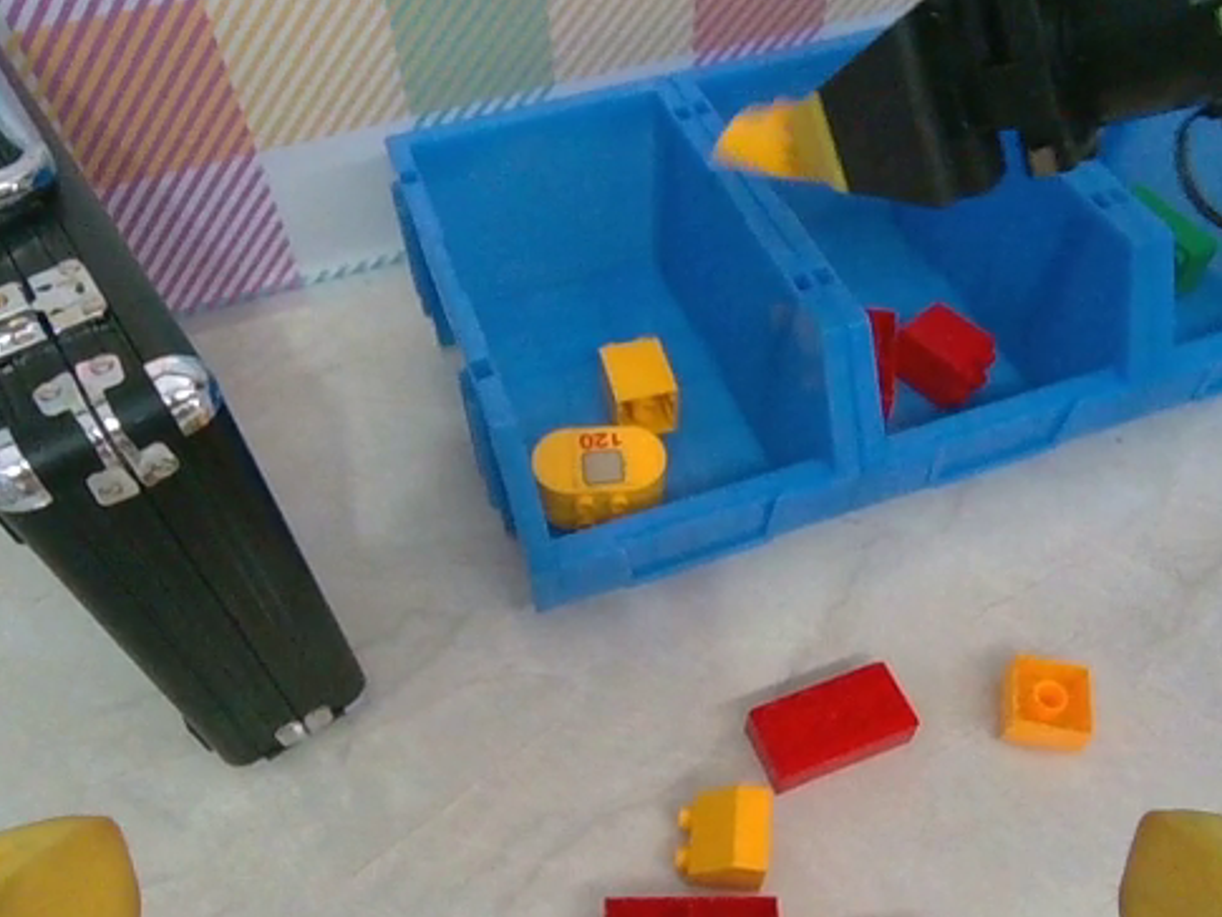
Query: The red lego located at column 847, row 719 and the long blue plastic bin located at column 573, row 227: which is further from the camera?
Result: long blue plastic bin
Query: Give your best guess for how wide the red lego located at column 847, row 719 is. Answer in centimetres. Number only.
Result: 3
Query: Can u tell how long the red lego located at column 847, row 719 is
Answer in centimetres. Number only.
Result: 7
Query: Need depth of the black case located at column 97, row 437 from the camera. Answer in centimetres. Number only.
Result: 25
